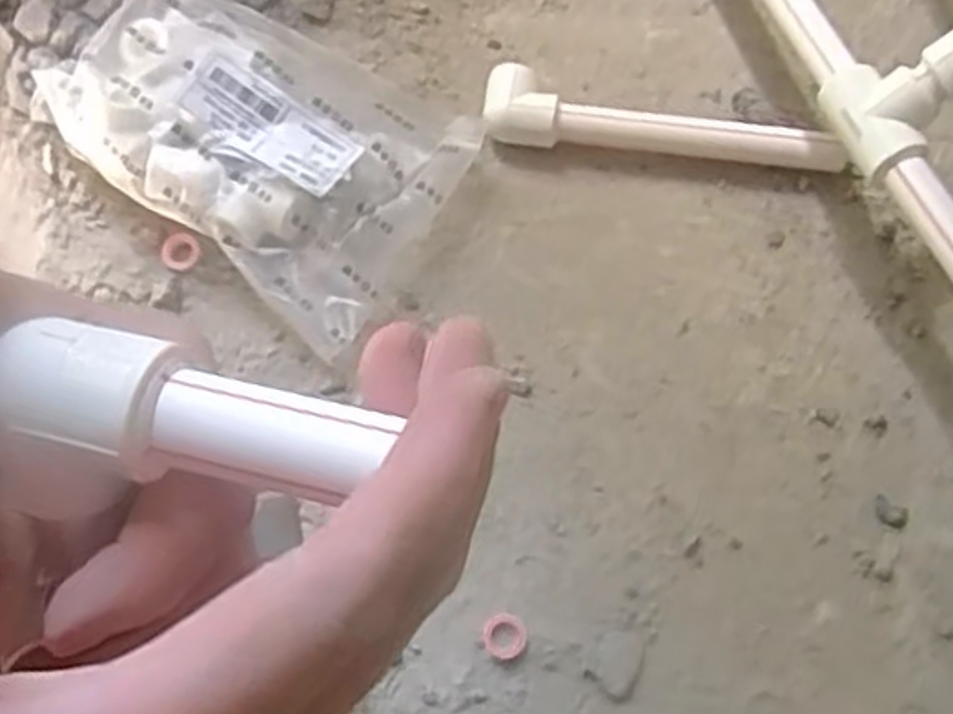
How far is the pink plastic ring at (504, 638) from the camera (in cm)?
51.9
